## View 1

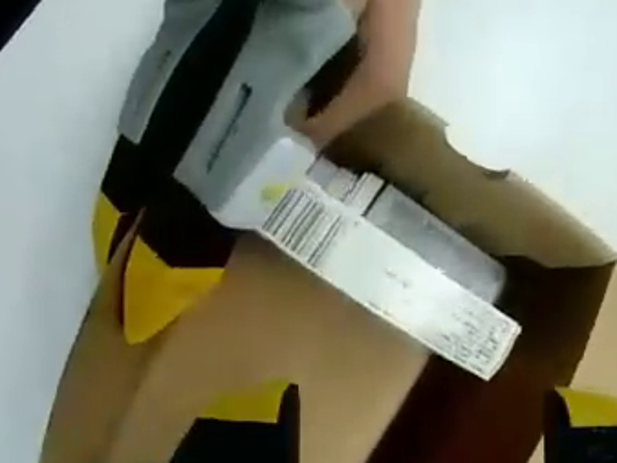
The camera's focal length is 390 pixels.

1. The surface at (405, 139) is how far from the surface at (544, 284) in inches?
approx 3.7 inches
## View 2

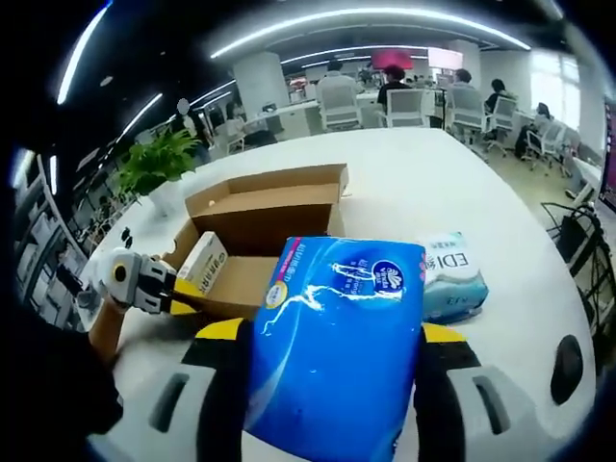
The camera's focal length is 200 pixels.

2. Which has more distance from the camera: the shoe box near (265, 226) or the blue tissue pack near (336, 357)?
The more distant is the shoe box.
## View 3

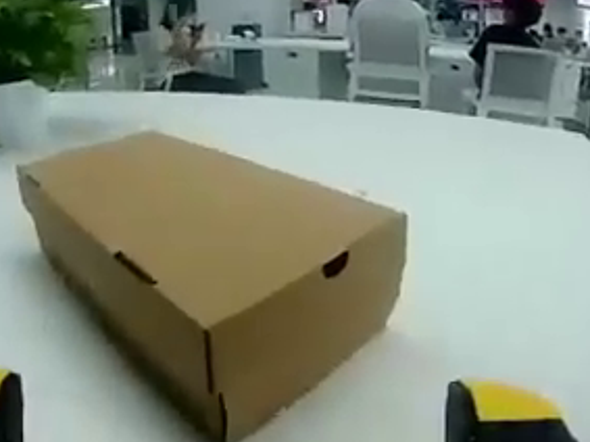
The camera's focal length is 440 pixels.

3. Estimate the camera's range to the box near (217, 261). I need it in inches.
Estimated at 8.3 inches.
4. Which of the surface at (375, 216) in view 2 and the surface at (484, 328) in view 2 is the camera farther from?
The surface at (375, 216) in view 2.
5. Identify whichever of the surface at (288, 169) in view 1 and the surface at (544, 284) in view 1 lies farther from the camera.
The surface at (544, 284) in view 1 is further away.
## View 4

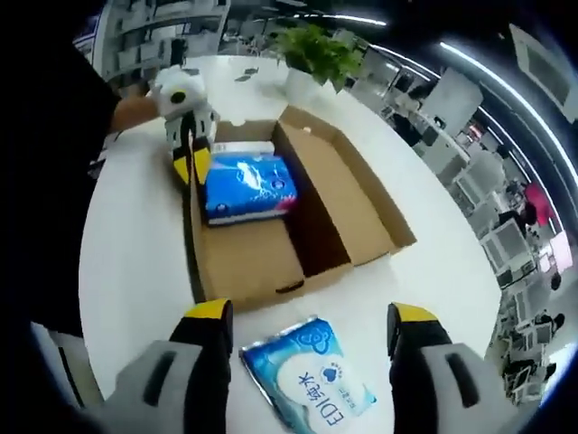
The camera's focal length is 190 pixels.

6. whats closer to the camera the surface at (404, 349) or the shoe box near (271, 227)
The surface at (404, 349), by the look of it.
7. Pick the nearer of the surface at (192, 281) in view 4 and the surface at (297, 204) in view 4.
That would be the surface at (192, 281) in view 4.
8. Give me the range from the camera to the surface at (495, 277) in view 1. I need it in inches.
Estimated at 7.0 inches.
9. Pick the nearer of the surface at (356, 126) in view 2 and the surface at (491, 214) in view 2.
Should be the surface at (491, 214) in view 2.
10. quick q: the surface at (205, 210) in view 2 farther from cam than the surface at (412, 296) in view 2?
yes
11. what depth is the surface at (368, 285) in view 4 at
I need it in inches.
Looks like 11.3 inches.
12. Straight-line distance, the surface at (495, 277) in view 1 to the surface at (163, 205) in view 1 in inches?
Around 6.1 inches, point to point.
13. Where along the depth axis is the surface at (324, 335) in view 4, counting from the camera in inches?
It's roughly 6.7 inches from the lens.
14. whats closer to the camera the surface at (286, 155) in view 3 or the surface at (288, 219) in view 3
Pretty sure it's the surface at (288, 219) in view 3.
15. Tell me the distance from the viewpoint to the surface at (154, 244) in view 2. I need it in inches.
Looks like 19.0 inches.
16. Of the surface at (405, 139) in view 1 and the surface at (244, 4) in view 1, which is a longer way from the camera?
It would be the surface at (405, 139) in view 1.
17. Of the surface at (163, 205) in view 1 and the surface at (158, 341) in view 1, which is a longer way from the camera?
The surface at (158, 341) in view 1 is further.
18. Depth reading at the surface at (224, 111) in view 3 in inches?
About 36.3 inches from the camera.
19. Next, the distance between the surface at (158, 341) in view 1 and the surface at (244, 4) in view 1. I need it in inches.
Around 6.5 inches, point to point.
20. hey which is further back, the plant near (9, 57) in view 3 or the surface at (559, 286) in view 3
The plant near (9, 57) in view 3 is farther.
